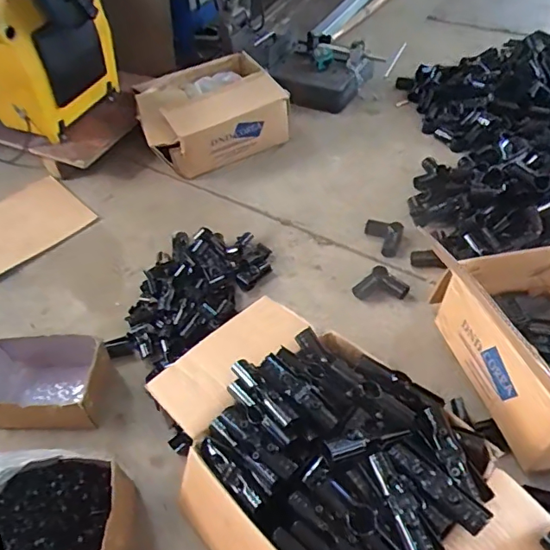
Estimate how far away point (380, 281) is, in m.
0.981
